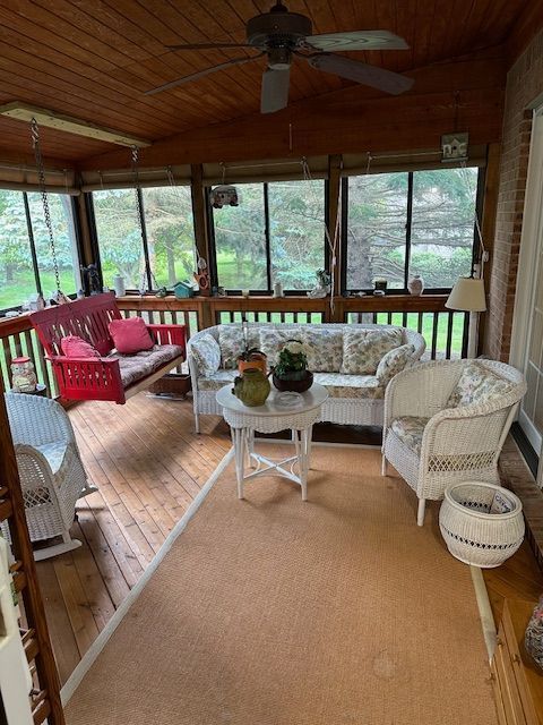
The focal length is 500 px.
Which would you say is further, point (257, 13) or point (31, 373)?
point (31, 373)

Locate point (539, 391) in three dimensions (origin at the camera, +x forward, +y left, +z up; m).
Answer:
(3.26, -1.74, -0.19)

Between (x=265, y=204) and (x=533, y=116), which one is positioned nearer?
(x=533, y=116)

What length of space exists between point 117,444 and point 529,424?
3.16 meters

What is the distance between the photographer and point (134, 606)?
2.40 metres

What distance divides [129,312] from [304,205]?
226cm

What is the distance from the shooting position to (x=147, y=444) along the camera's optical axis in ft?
13.7

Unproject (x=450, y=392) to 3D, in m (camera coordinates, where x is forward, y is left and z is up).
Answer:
(3.38, -1.21, -0.20)

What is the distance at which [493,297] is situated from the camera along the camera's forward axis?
4.25m

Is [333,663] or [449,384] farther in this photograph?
[449,384]

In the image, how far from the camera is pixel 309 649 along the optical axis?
213 cm

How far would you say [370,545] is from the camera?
110 inches

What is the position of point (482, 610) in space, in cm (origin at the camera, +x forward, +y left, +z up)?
(232, -97, -114)

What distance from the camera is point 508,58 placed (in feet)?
13.1

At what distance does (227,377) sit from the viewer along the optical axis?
4281mm

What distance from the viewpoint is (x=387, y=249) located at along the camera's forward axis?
4836mm

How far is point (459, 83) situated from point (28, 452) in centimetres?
434

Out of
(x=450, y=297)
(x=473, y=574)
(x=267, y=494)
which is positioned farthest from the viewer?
(x=450, y=297)

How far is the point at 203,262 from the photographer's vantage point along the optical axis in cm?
522

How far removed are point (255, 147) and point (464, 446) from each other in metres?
3.47

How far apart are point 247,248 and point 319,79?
5.58 feet

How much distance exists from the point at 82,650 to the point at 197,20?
310cm

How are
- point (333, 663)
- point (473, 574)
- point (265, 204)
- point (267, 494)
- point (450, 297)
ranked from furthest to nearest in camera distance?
1. point (265, 204)
2. point (450, 297)
3. point (267, 494)
4. point (473, 574)
5. point (333, 663)
